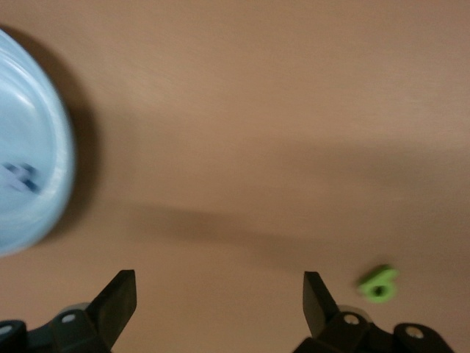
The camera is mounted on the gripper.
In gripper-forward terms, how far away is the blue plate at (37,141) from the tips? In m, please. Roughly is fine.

0.09

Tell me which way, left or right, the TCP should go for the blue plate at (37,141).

left

